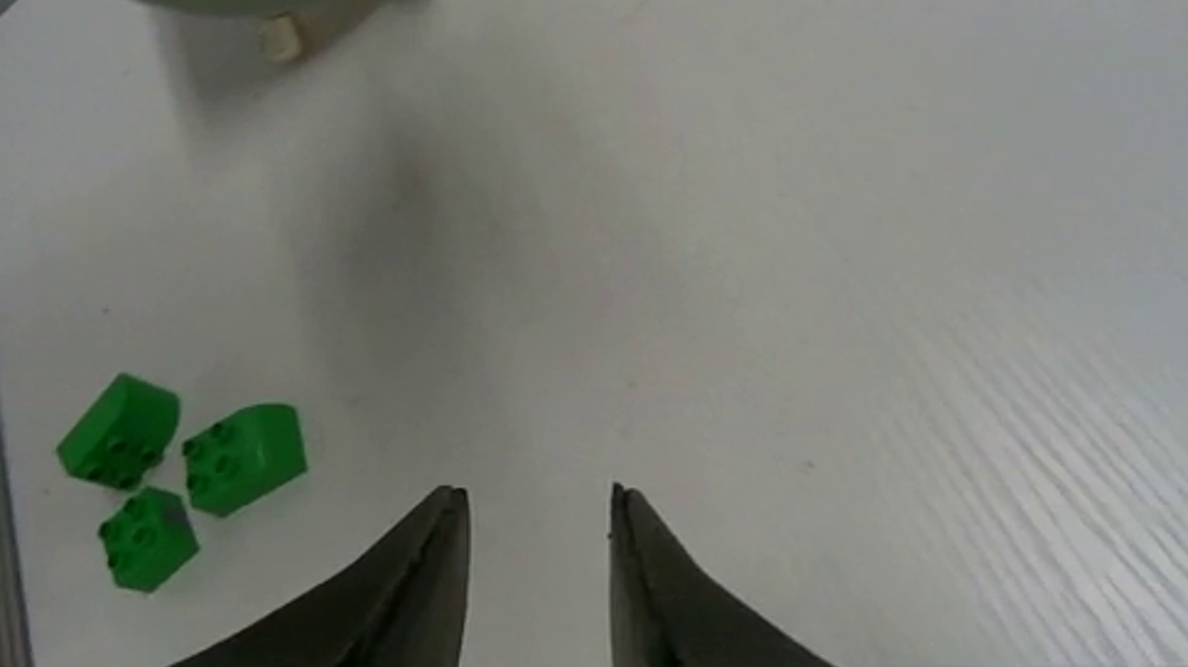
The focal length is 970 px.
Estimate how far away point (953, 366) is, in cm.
29.4
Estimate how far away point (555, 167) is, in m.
0.389
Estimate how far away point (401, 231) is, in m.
0.416
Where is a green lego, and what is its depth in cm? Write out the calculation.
Location: (249, 454)
Opposite edges: (189, 487), (299, 427)
Span in the image = √((299 - 189)² + (487 - 427)²) = 125 px
Physical span ≈ 5.2 cm
Distance from the camera = focal length · physical span / span in the image = 970 · 5.2 / 125 = 40.4 cm
